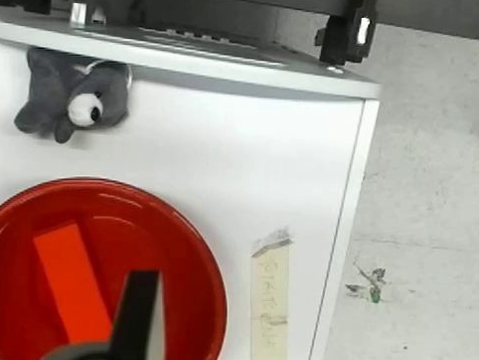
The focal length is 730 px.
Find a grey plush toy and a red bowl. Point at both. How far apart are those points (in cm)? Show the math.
Grey plush toy: at (77, 101), depth ≈ 40.5 cm
Red bowl: at (138, 236), depth ≈ 46.0 cm
Difference across the image ≈ 8.1 cm
Depth difference = 46.0 - 40.5 = 5.5 cm
Distance = √(difference across the image² + depth difference²) = √(8.1² + 5.5²) = 9.8 cm
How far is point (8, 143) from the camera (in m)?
0.46
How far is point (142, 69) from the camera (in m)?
0.44
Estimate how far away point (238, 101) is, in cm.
44.4
